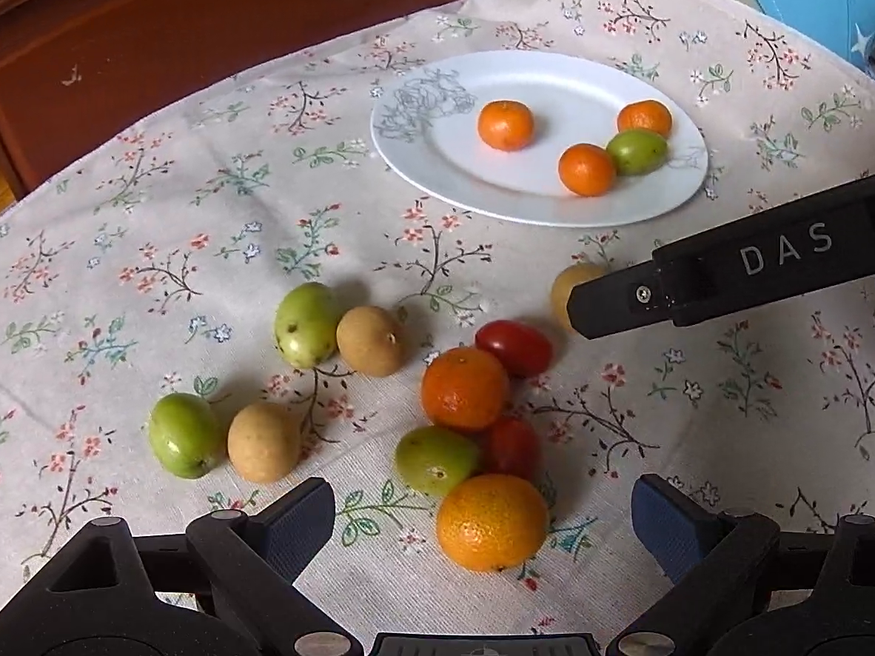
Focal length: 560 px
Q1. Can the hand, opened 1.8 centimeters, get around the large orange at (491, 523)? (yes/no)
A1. no

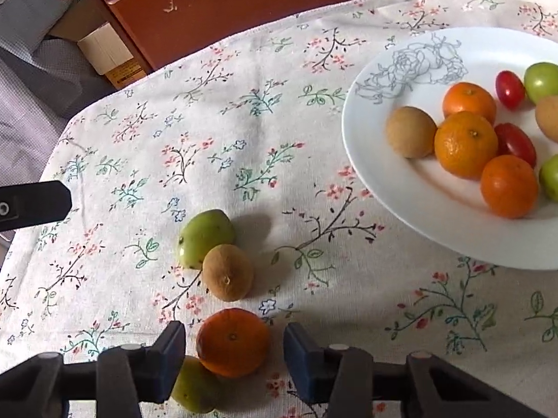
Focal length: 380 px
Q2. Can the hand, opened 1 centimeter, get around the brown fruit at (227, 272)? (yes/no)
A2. no

